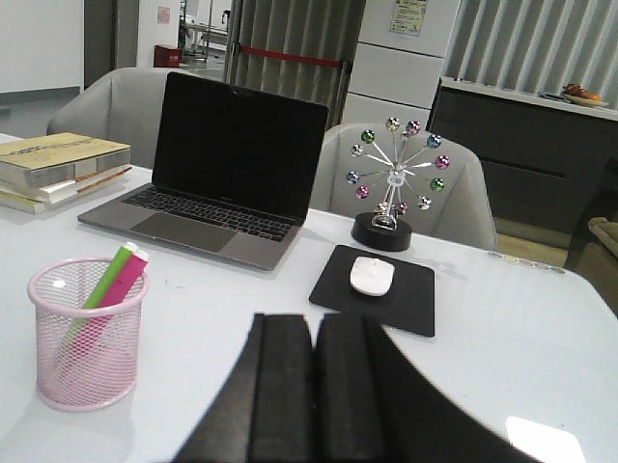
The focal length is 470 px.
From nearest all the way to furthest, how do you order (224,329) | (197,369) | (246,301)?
1. (197,369)
2. (224,329)
3. (246,301)

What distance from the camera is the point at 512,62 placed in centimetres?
360.2

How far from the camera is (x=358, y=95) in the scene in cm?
326.6

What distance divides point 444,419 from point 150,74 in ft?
4.300

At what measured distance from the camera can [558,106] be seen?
306.6cm

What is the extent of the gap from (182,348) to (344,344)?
0.419 meters

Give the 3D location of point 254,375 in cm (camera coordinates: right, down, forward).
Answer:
(-1.0, 2.9, 8.9)

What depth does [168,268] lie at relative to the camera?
0.629m

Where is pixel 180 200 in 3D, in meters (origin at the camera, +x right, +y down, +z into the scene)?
(-0.220, -0.035, 0.830)

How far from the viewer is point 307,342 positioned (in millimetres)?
104

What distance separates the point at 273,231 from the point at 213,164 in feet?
0.600

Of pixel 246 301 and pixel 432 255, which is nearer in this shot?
pixel 246 301

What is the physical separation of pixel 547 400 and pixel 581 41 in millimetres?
3688

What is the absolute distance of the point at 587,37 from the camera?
340.4 centimetres

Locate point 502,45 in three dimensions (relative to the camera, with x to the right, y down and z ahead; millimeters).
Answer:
(1470, -1307, 3587)

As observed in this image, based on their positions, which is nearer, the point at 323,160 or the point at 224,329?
the point at 224,329

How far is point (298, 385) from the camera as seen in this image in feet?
0.289

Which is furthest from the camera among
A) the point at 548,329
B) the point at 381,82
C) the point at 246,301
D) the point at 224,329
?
the point at 381,82

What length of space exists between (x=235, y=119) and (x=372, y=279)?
15.11 inches

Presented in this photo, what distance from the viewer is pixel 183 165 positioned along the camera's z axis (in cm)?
86.9

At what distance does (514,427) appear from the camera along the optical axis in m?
0.463

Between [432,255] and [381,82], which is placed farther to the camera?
[381,82]

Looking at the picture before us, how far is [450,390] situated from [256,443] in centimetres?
47.7
